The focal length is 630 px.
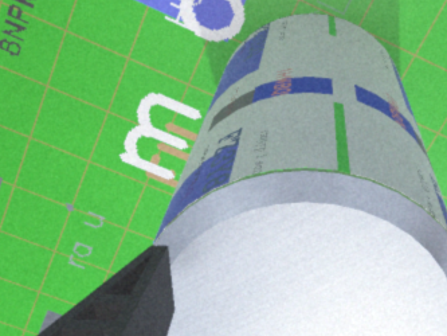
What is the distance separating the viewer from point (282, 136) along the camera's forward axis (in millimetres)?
124

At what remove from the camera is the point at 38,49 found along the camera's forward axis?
234mm

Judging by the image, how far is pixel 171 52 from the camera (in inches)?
8.97

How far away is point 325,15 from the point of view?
0.208 metres

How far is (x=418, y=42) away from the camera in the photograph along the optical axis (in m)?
0.213

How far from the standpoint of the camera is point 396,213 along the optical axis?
0.109 meters

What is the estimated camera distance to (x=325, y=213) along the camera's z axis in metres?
0.109
